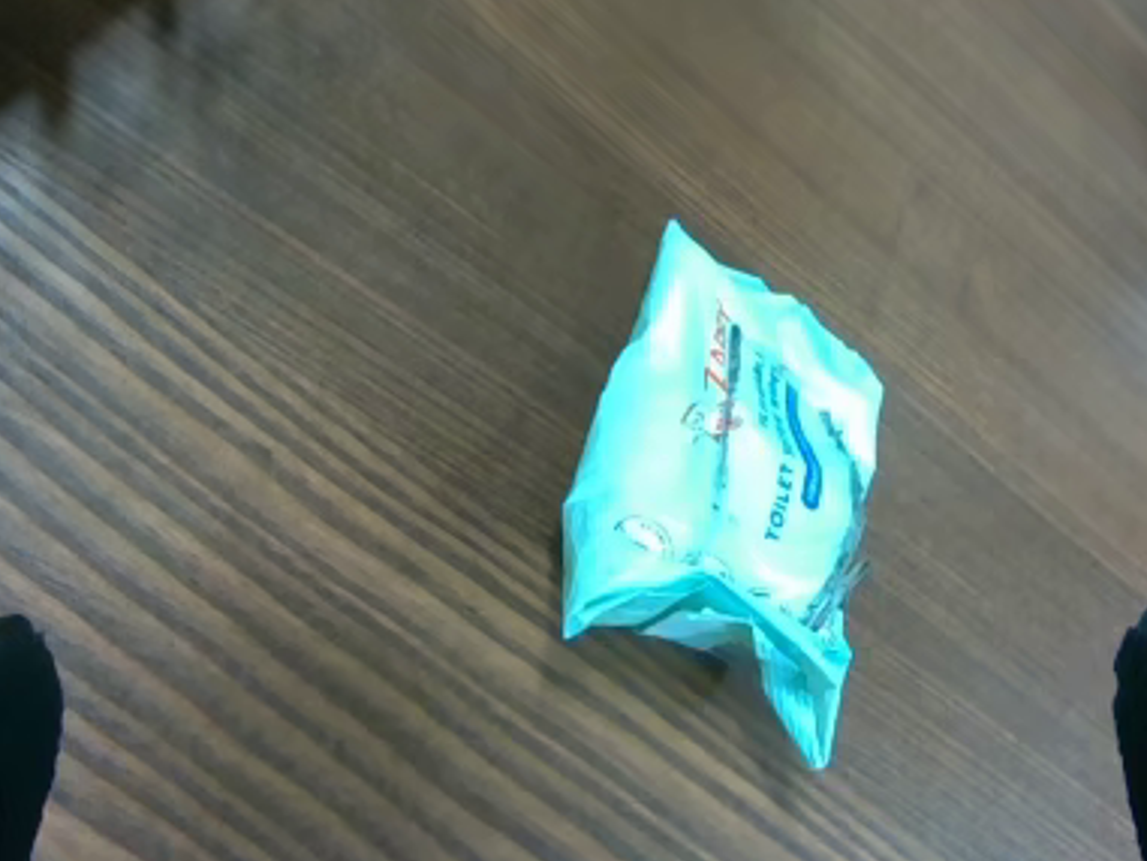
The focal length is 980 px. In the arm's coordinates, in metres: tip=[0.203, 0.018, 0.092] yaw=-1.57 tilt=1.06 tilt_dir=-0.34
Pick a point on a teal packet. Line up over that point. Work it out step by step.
Teal packet: at (711, 513)
Where the gripper would land: (289, 755)
Error right in the image ~ 0.073 m
Error up in the image ~ 0.051 m
Image right, in the arm's axes = (cos(yaw), sin(yaw)) = (cos(-1.57), sin(-1.57)) = (0.001, -1.000)
Image up, in the arm's axes = (-sin(yaw), cos(yaw)) = (1.000, 0.001)
Move = error right * image right + error up * image up = 0.073 * (0.001, -1.000) + 0.051 * (1.000, 0.001) = (0.051, -0.073) m
New position = tip + move = (0.203, 0.018) + (0.051, -0.073) = (0.254, -0.055) m
Length of the move = sqrt(0.051**2 + (-0.073)**2) = 0.089 m
Lined up before moving (within 0.02 m)? 0.089 >= 0.02, so no
